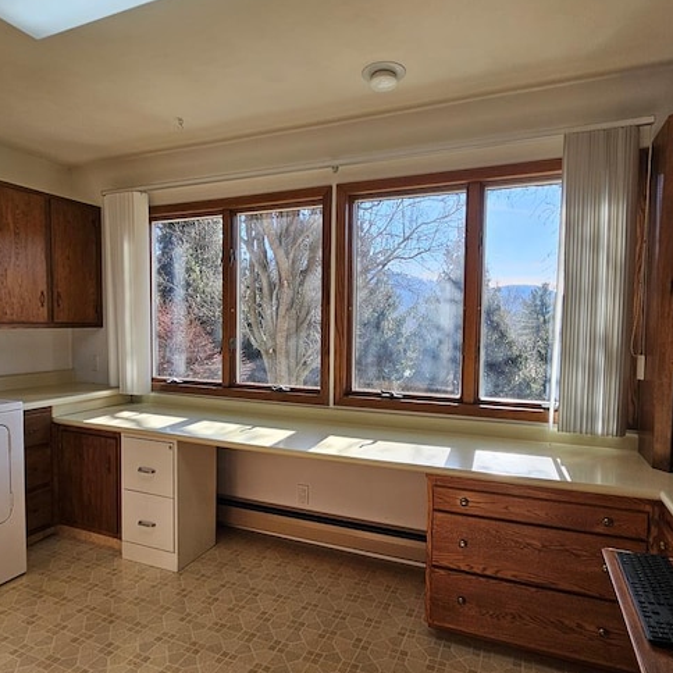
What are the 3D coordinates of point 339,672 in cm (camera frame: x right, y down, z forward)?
(1, 136, 186)

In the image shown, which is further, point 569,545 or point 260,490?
point 260,490

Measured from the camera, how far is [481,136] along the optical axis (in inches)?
98.5

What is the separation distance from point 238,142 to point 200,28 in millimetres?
1191

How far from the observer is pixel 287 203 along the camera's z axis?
3.02m

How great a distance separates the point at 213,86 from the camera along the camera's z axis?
2.35m

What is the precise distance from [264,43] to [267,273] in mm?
1398

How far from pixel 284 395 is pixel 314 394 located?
0.21m

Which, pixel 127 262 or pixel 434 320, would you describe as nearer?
pixel 434 320

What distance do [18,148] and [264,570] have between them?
326 cm

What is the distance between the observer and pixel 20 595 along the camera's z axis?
231cm

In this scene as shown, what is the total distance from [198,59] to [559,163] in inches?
71.0

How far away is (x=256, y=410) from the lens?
10.0 feet

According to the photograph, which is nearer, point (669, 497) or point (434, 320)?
point (669, 497)

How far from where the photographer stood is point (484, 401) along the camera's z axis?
261 centimetres

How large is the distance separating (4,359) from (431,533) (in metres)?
3.08

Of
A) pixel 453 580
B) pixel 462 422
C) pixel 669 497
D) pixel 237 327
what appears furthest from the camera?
pixel 237 327

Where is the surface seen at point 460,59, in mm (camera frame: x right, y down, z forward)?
(547, -1231, 2137)

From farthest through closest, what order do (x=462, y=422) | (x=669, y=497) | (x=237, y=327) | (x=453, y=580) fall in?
(x=237, y=327), (x=462, y=422), (x=453, y=580), (x=669, y=497)

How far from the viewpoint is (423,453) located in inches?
86.9

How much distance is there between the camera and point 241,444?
7.73 feet

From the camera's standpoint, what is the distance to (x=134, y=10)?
5.71 ft

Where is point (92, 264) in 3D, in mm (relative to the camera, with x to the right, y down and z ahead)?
(-1853, -540, 3473)
